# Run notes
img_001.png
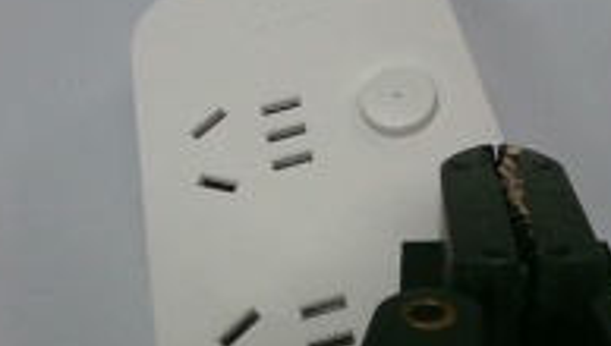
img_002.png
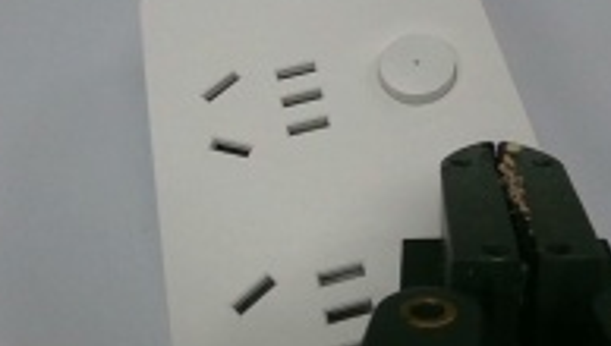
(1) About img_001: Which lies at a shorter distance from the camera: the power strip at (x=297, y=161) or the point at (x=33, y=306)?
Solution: the power strip at (x=297, y=161)
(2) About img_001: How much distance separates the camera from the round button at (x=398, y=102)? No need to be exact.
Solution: 128 millimeters
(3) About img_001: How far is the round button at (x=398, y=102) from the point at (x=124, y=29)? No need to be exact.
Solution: 100 millimeters
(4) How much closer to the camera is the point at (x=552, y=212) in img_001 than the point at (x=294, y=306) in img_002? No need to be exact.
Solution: 32 millimeters
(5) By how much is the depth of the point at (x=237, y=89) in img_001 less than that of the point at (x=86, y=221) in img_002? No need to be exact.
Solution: 21 millimeters
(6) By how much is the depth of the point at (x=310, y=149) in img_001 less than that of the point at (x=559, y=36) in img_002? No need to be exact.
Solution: 32 millimeters
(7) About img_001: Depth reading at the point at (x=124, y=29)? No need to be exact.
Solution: 199 millimeters
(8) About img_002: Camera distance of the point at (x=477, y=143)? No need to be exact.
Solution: 115 millimeters
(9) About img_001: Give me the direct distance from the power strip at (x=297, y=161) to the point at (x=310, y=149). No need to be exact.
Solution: 3 millimeters
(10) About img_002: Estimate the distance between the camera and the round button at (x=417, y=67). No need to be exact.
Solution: 125 millimeters
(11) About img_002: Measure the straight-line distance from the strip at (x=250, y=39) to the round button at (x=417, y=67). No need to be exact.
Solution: 34 millimeters
